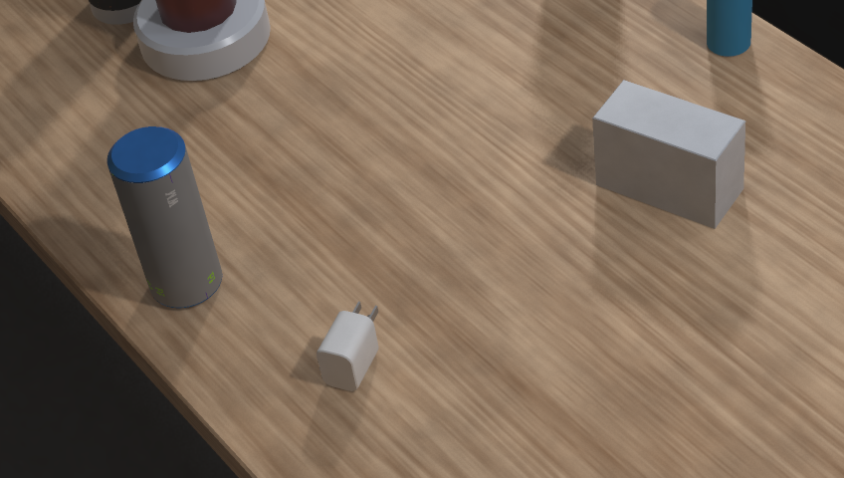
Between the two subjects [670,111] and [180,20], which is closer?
[670,111]

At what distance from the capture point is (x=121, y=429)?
6.402 ft

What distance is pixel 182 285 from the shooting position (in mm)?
1213

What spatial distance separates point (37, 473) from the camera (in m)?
1.922

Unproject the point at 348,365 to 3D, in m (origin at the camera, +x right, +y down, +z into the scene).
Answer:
(-0.048, 0.084, 1.144)

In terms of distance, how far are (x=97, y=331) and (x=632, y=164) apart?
0.997 meters

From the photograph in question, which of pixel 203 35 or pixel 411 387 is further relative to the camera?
pixel 203 35

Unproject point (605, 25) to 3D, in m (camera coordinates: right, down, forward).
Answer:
(0.147, -0.171, 1.395)

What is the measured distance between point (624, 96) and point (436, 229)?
6.52 inches

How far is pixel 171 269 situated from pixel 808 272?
438 mm

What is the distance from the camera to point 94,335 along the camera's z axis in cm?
205.5

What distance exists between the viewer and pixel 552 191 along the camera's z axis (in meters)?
1.273

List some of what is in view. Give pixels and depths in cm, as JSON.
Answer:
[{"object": "plug", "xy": [348, 349], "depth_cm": 114.2}]

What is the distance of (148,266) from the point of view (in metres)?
1.206

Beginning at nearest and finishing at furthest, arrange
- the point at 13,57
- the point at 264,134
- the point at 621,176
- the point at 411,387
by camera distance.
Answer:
1. the point at 411,387
2. the point at 621,176
3. the point at 264,134
4. the point at 13,57

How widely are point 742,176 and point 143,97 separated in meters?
0.485

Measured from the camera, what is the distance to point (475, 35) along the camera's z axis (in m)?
1.405

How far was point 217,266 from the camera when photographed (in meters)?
1.233
